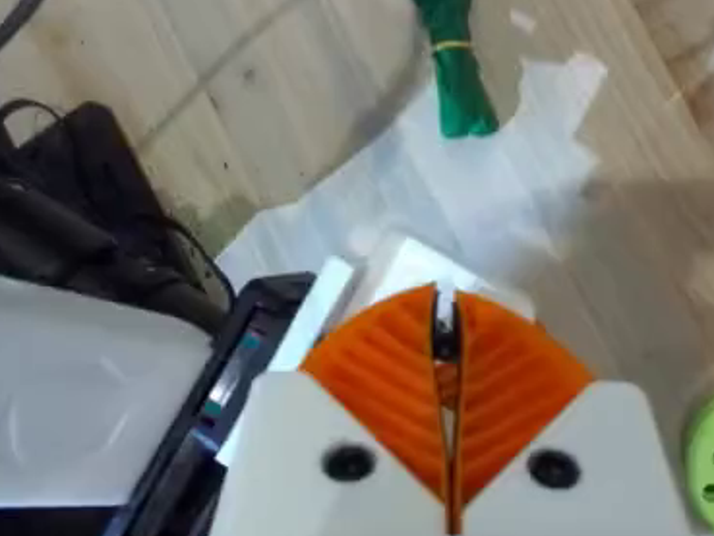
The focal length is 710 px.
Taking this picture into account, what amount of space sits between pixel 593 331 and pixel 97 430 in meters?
0.258

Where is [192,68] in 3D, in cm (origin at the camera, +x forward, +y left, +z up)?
(42.7, 9.5, 11.7)

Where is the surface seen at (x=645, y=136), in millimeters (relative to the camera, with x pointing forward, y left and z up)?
(351, -148, 68)

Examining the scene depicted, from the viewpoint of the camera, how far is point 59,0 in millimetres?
449

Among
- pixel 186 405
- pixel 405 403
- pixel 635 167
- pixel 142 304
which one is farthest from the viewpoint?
pixel 635 167

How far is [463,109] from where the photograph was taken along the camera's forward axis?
362 mm

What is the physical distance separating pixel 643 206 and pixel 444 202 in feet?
0.346

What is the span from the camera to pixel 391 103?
1.285ft

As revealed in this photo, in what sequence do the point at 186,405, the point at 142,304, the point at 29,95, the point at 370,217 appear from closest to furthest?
the point at 186,405 → the point at 142,304 → the point at 370,217 → the point at 29,95

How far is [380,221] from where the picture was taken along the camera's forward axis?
40.0 centimetres

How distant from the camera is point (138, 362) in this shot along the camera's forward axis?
0.203m

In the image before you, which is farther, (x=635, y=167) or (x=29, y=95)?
(x=29, y=95)

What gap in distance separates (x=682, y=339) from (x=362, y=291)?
222 mm

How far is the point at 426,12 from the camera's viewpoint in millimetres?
365

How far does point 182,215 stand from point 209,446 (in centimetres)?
24.2

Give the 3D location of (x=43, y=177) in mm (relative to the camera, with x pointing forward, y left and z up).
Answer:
(449, 188, 55)

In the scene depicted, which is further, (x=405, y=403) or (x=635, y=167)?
(x=635, y=167)

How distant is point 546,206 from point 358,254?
0.109 meters

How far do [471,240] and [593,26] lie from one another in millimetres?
128

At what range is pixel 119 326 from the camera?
0.201m

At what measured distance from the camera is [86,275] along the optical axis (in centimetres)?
24.1

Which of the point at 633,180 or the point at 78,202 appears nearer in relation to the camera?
the point at 633,180

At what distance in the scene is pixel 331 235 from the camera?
0.409 metres
